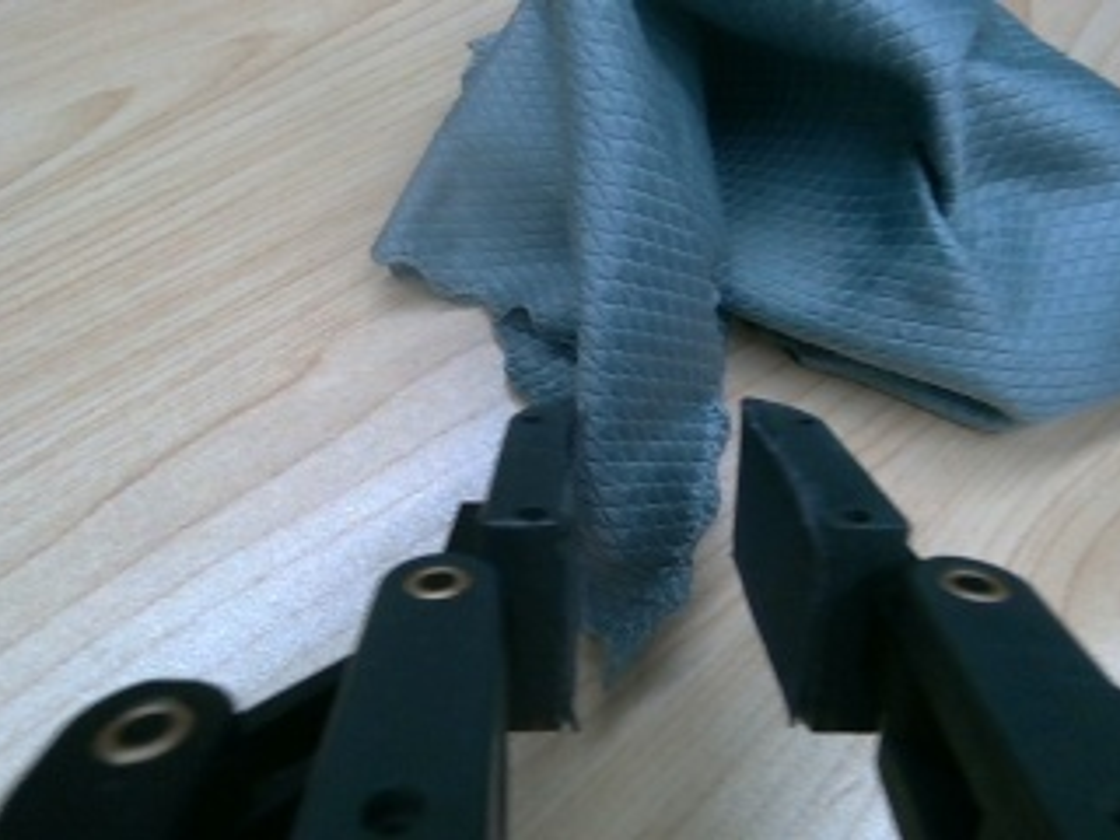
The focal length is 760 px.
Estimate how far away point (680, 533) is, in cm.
10.7
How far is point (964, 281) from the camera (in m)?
0.13
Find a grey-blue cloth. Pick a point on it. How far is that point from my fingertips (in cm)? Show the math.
Where the fingertips would meet: pixel (649, 471), depth: about 11.4 cm
Grey-blue cloth: pixel (838, 169), depth: about 14.1 cm
Ahead = object depth - fingertip depth = 14.1 - 11.4 = 2.7 cm
Right of the fingertips: about 3.8 cm
Down from the fingertips: about -5.4 cm
Distance = sqrt(ahead^2 + right^2 + down^2) = sqrt(2.7^2 + 3.8^2 + (-5.4)^2) = 7.1 cm
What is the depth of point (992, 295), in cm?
12.9
